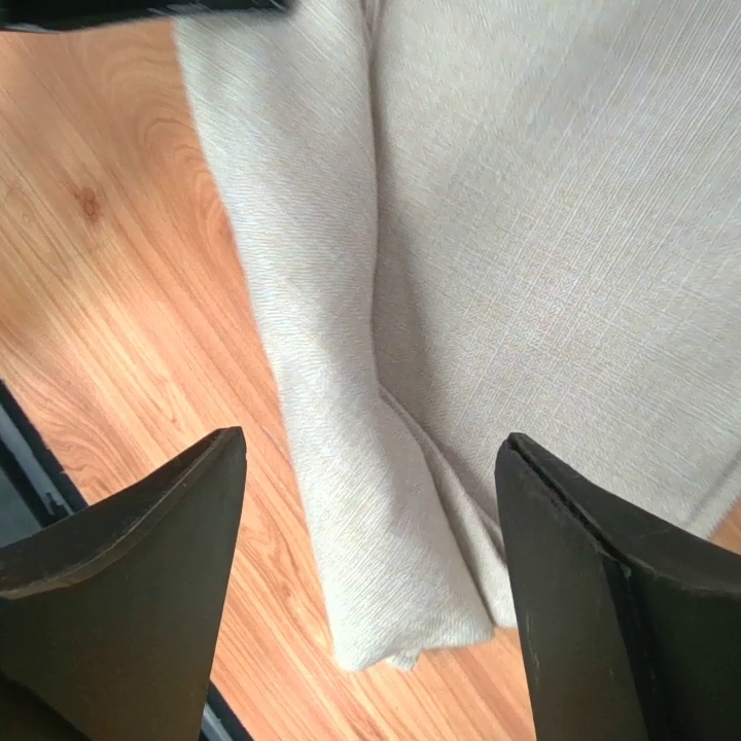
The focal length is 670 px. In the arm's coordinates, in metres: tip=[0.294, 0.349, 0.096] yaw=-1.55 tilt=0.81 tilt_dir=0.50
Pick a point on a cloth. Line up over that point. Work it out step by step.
Cloth: pixel (595, 207)
Going straight down, the gripper lands at: (475, 379)
Gap right in the image ≈ 0.036 m
Gap up in the image ≈ 0.054 m
Image right, in the arm's axes = (cos(yaw), sin(yaw)) = (cos(-1.55), sin(-1.55)) = (0.021, -1.000)
Image up, in the arm's axes = (-sin(yaw), cos(yaw)) = (1.000, 0.021)
Move = gap right × image right + gap up × image up = 0.036 × (0.021, -1.000) + 0.054 × (1.000, 0.021) = (0.055, -0.035) m
Goal = tip + move = (0.294, 0.349) + (0.055, -0.035) = (0.349, 0.314) m
Distance to move = √(0.055² + (-0.035)²) = 0.065 m
Lined up before moving (within 0.02 m)? 0.065 ≥ 0.02, so no
